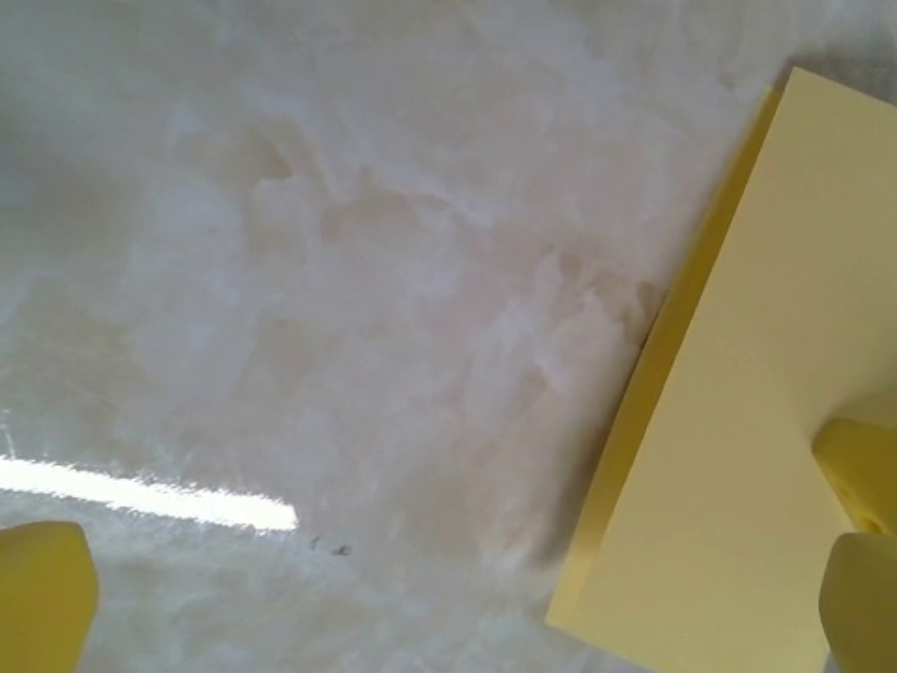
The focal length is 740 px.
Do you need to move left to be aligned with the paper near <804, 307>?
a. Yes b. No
b
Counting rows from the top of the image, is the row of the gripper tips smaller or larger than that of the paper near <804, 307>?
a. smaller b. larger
b
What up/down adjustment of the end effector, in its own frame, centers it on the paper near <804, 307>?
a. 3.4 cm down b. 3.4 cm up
a
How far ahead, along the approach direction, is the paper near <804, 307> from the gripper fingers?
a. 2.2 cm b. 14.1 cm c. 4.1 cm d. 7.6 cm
b
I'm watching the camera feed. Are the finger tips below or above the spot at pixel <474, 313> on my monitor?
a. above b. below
b
